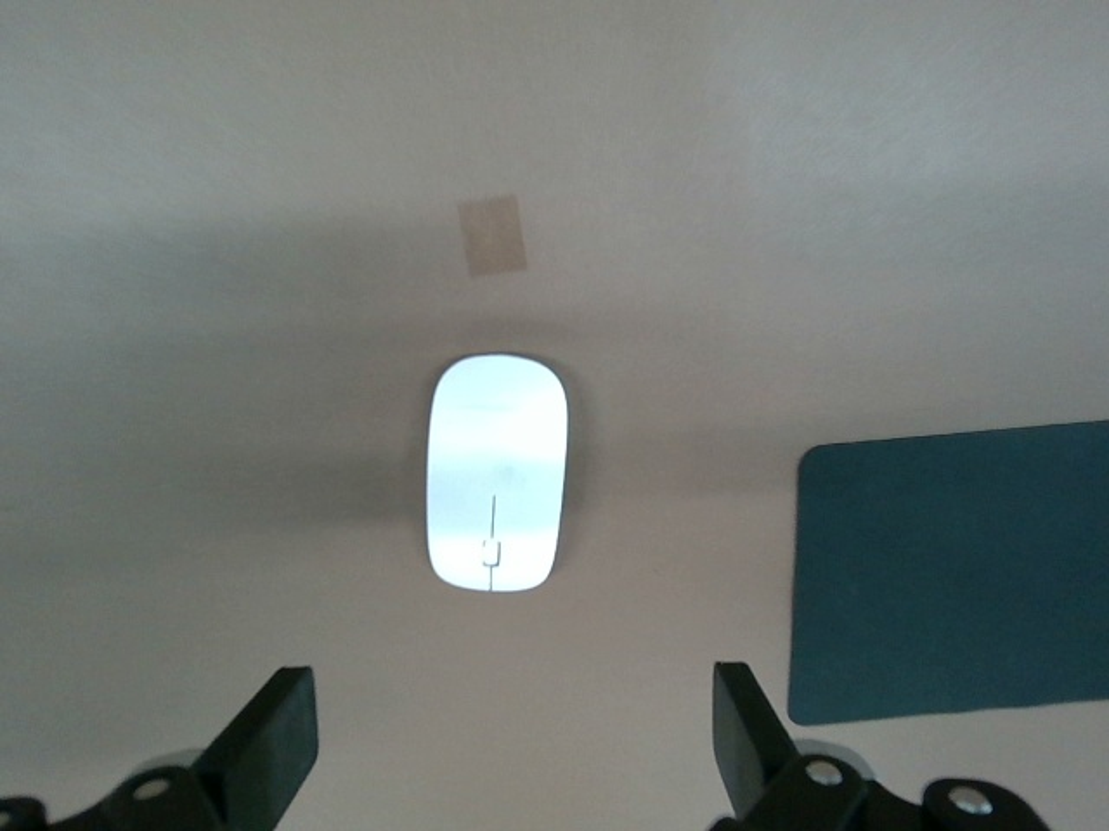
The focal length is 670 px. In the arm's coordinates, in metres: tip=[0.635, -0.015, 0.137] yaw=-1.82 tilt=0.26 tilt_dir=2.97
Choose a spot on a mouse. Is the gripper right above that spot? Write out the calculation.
Mouse: at (498, 425)
Spot straight below the gripper: (527, 463)
Gap right in the picture ≈ -0.011 m
Gap up in the picture ≈ 0.017 m
Picture right, in the arm's axes = (cos(yaw), sin(yaw)) = (cos(-1.82), sin(-1.82)) = (-0.247, -0.969)
Picture up, in the arm's axes = (-sin(yaw), cos(yaw)) = (0.969, -0.247)
Move = gap right × picture right + gap up × picture up = -0.011 × (-0.247, -0.969) + 0.017 × (0.969, -0.247) = (0.019, 0.006) m
Target = tip + move = (0.635, -0.015) + (0.019, 0.006) = (0.654, -0.009) m
Length of the move = √(0.019² + 0.006²) = 0.01992 m
Lined up (within 0.02 m)? 0.01992 < 0.02, so yes
